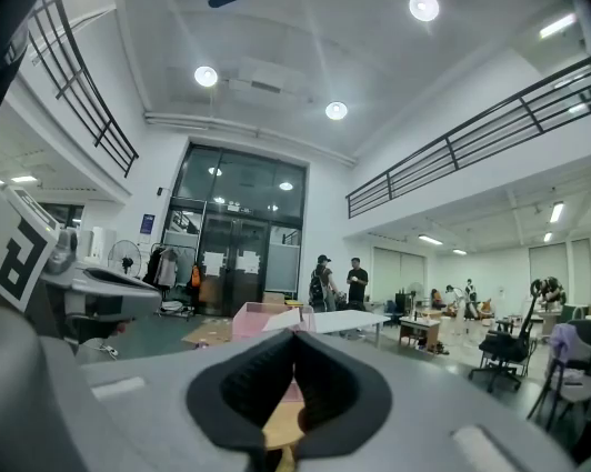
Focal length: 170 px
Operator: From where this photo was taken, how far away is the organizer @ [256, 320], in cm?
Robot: 70.6 centimeters.
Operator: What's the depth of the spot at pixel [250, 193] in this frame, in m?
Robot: 4.302 meters.
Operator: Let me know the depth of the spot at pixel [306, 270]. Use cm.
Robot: 416.3 centimeters.
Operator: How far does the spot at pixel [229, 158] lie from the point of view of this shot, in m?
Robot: 4.287 meters.
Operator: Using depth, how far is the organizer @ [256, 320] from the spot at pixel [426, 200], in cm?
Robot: 312.8 centimeters.
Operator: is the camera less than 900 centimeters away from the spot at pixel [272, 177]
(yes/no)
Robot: Yes.
